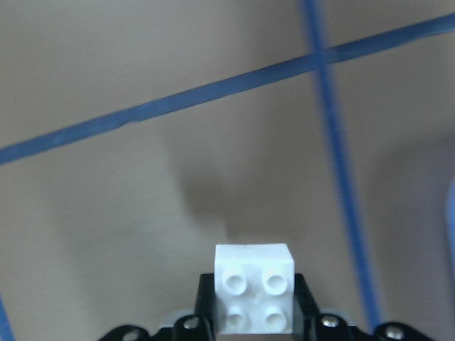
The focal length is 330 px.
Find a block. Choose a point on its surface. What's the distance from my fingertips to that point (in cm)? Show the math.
Where the fingertips would meet: at (254, 289), depth ~ 16.0 cm
Block: at (253, 273), depth ~ 14.3 cm
Forward = object depth - fingertip depth = 14.3 - 16.0 = -1.7 cm
Right of the fingertips ~ -0.2 cm
Down from the fingertips ~ -1.3 cm
Total distance = sqrt(forward**2 + right**2 + down**2) = sqrt((-1.7)**2 + (-0.2)**2 + (-1.3)**2) = 2.1 cm
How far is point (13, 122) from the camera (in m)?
0.214
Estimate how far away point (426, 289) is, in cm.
21.5
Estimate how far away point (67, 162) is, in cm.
21.6
